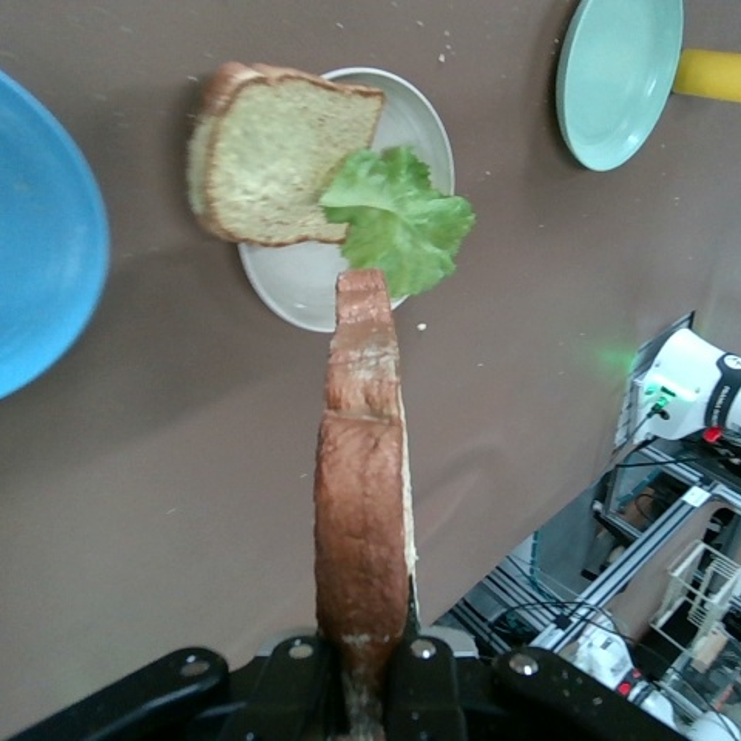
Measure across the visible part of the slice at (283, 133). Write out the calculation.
Real size ~ 10.4 cm
Edges: (257, 243), (298, 72)
Apparent size = sqrt((298 - 257)**2 + (243 - 72)**2) = 176 px
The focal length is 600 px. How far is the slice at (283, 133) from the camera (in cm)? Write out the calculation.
Distance from the camera = focal length * real size / apparent size = 600 * 10.4 / 176 = 35.5 cm
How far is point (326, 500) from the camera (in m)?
0.113
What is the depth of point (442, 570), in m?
0.846
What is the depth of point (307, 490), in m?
0.585
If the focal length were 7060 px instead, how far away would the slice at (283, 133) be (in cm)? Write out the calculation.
Distance from the camera = focal length * real size / apparent size = 7060 * 10.4 / 176 = 417.2 cm
